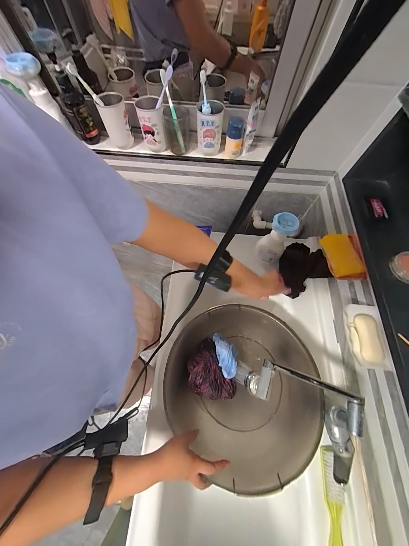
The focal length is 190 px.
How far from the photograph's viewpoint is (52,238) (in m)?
0.181

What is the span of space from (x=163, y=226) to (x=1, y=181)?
0.671ft

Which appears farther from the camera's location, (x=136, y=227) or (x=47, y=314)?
(x=136, y=227)

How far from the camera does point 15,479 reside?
0.828 feet

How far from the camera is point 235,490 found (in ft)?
1.218

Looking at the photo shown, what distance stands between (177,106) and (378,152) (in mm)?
536

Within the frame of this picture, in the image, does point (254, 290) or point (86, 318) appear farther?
point (254, 290)

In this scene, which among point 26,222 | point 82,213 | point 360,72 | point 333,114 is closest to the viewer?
point 26,222

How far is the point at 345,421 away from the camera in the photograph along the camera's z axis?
0.359 meters

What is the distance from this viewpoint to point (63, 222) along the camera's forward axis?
7.22 inches

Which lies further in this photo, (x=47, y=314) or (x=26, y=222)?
(x=47, y=314)

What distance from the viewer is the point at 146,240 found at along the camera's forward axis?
331mm

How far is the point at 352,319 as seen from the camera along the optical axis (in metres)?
0.415

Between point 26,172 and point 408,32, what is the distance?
625 mm

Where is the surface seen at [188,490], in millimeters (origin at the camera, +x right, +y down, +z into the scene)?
(-45, 619, 529)

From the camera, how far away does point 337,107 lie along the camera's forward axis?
500mm

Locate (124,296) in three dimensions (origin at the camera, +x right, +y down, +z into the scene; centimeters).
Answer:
(-13.7, 3.9, 31.8)

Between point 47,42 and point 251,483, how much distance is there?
1162mm

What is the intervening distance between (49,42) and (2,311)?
77.1cm

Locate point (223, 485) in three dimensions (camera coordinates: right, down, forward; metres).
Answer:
(0.039, 0.431, 0.379)

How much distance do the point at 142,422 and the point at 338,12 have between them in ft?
5.823

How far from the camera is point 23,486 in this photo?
0.251 m

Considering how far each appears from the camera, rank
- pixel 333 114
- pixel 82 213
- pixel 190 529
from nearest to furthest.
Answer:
1. pixel 82 213
2. pixel 190 529
3. pixel 333 114
